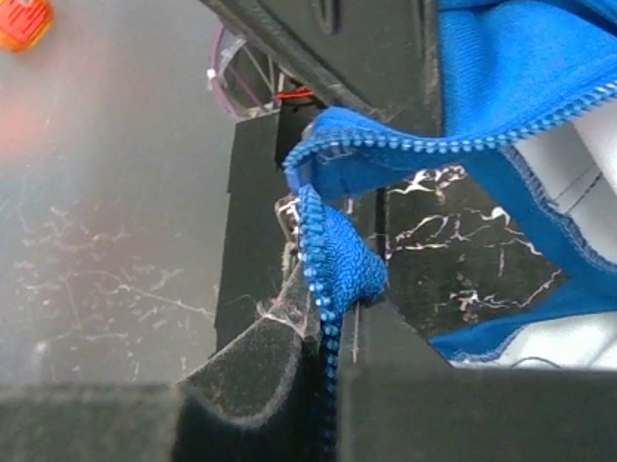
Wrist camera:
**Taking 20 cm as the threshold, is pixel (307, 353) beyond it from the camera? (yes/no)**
no

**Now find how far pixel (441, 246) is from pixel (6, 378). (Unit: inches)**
It's about 14.3 in.

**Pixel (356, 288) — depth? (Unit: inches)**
It's roughly 4.5 in from the lens.

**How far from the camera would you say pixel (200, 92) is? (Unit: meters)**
It's roughly 0.568 m from the lens.

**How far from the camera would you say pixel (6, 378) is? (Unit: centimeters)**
Around 53.7 cm.

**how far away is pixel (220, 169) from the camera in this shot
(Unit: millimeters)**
Its depth is about 517 mm.

